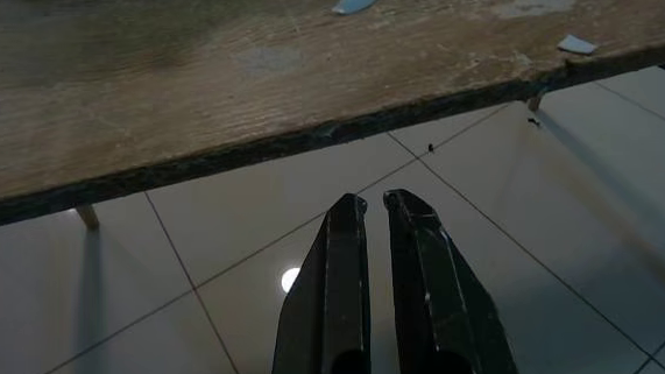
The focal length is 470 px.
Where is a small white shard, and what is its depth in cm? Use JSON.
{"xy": [573, 44], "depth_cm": 16.0}
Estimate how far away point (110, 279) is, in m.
0.90
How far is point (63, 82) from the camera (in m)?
0.16
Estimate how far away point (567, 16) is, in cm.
17.3
